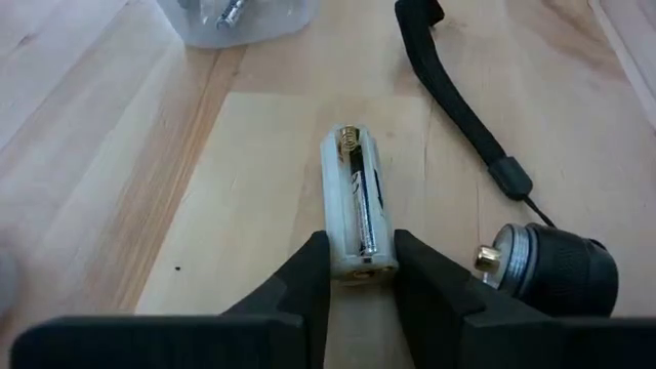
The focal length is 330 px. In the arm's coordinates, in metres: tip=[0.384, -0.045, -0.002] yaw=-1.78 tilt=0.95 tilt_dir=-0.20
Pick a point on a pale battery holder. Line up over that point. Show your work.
Pale battery holder: pixel (359, 205)
Going straight down, the gripper lands at: (361, 246)
Offset right in the image ≈ -0.001 m
Offset up in the image ≈ 0.008 m
Image right, in the arm's axes = (cos(yaw), sin(yaw)) = (cos(-1.78), sin(-1.78)) = (-0.208, -0.978)
Image up, in the arm's axes = (-sin(yaw), cos(yaw)) = (0.978, -0.208)
Move = offset right * image right + offset up * image up = -0.001 * (-0.208, -0.978) + 0.008 * (0.978, -0.208) = (0.008, -0.001) m
New position = tip + move = (0.384, -0.045) + (0.008, -0.001) = (0.392, -0.046) m
Length of the move = sqrt(0.008^2 + (-0.001)^2) = 0.008 m
Lined up to begin with (within 0.02 m)? 0.008 < 0.02, so yes
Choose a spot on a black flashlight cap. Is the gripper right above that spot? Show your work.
Black flashlight cap: pixel (558, 272)
Going straight down, the gripper lands at: (361, 246)
Offset right in the image ≈ 0.049 m
Offset up in the image ≈ -0.016 m
Image right, in the arm's axes = (cos(yaw), sin(yaw)) = (cos(-1.78), sin(-1.78)) = (-0.208, -0.978)
Image up, in the arm's axes = (-sin(yaw), cos(yaw)) = (0.978, -0.208)
Move = offset right * image right + offset up * image up = 0.049 * (-0.208, -0.978) + (-0.016) * (0.978, -0.208) = (-0.026, -0.045) m
New position = tip + move = (0.384, -0.045) + (-0.026, -0.045) = (0.358, -0.090) m
Length of the move = sqrt((-0.026)^2 + (-0.045)^2) = 0.052 m
Lined up (within 0.02 m)? 0.052 >= 0.02, so no
